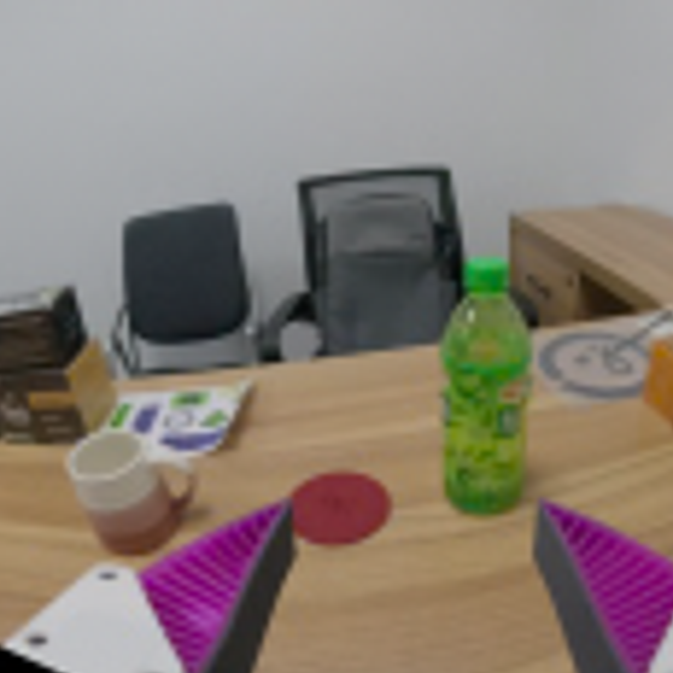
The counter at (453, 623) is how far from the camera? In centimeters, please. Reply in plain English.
In this image, the depth of the counter at (453, 623) is roughly 29.6 centimeters.

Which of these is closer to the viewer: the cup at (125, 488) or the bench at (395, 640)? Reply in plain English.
In the depth comparison of the cup at (125, 488) and the bench at (395, 640), the closer one is the bench.

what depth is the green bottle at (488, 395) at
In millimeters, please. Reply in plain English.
Looking through the camera, the green bottle at (488, 395) is about 339 millimeters away.

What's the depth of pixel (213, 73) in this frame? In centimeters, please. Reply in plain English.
Pixel (213, 73) appears at a camera distance of 150.5 centimeters.

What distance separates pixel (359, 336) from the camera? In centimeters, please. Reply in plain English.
Pixel (359, 336) is at a depth of 120.3 centimeters.

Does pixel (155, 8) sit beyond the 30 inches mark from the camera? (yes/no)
yes

